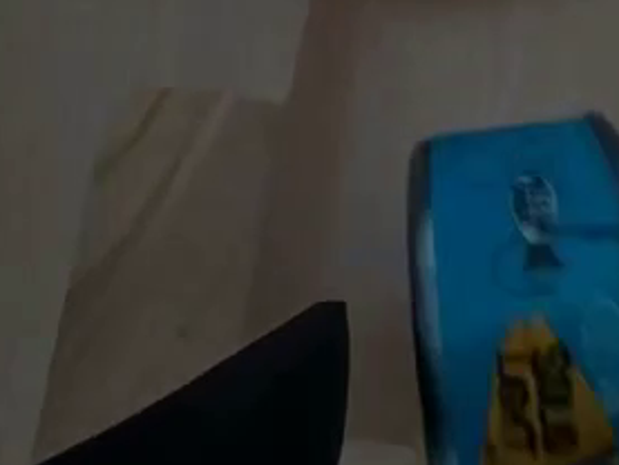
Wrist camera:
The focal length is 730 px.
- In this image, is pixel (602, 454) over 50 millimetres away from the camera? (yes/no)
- yes
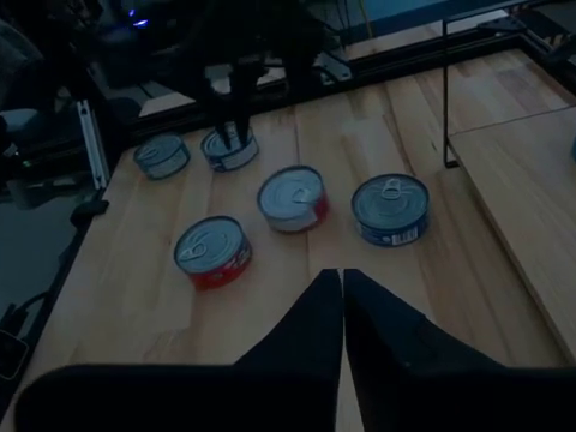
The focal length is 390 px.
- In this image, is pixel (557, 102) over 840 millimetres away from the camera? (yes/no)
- no
